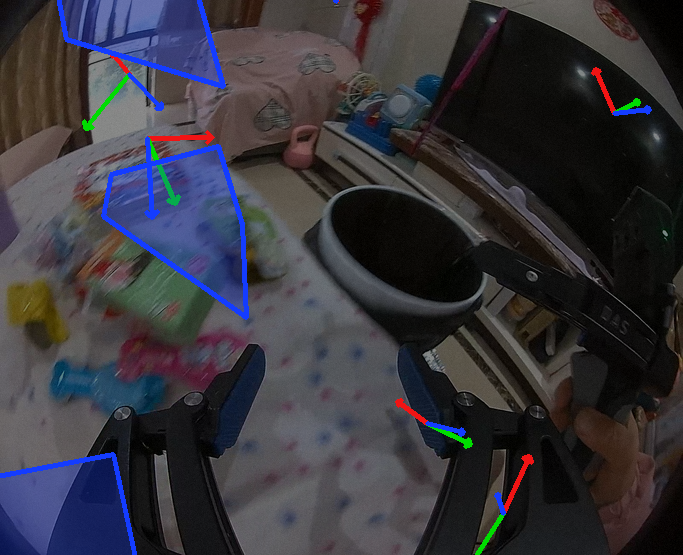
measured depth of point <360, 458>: 147 mm
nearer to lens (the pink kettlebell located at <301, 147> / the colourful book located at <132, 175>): the colourful book
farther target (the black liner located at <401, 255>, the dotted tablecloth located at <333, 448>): the black liner
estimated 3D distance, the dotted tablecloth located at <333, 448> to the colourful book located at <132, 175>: 373 mm
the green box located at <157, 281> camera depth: 120 mm
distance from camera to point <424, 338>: 243 mm
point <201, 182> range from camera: 305 mm
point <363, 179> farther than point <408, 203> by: 776 mm
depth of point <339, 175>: 1321 mm
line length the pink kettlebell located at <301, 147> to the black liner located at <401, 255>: 1206 mm
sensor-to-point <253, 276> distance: 217 mm
